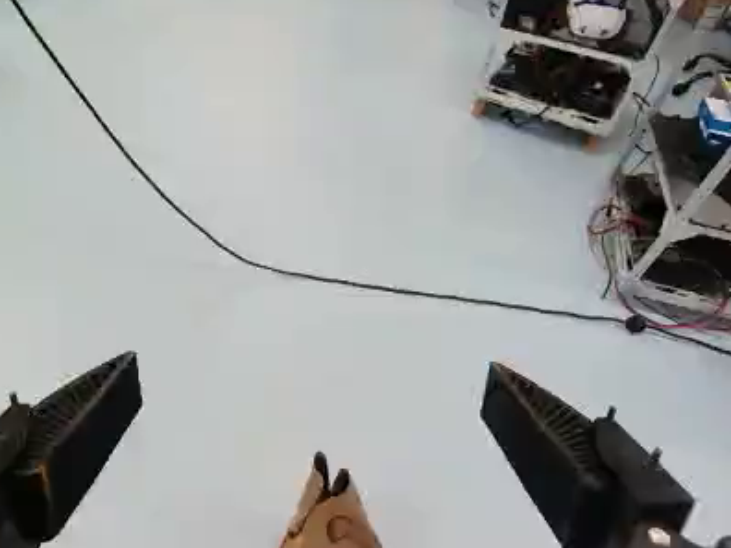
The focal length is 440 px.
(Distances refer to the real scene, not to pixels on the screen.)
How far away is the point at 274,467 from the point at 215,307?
485 millimetres

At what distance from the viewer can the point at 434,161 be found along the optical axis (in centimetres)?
185.2

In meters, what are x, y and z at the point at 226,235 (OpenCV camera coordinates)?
(-0.470, -0.131, 1.418)

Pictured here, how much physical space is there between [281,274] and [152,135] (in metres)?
0.973

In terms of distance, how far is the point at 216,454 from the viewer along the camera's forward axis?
0.949 metres

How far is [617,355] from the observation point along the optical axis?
1299mm

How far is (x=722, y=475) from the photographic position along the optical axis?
109.8 centimetres

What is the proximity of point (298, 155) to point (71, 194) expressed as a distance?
2.830 feet

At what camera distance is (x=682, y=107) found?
2507mm

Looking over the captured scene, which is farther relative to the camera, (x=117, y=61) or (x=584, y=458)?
(x=117, y=61)

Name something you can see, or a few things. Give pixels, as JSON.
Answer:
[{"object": "black cable", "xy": [349, 285]}]

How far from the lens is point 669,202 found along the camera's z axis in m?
1.232

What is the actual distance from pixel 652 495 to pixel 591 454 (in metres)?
0.018

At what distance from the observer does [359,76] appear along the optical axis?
7.552 feet

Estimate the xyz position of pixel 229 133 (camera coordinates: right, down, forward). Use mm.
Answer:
(-591, -606, 1829)

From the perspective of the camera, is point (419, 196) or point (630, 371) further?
point (419, 196)

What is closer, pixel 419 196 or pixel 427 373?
pixel 427 373

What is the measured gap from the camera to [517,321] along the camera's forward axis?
1334mm
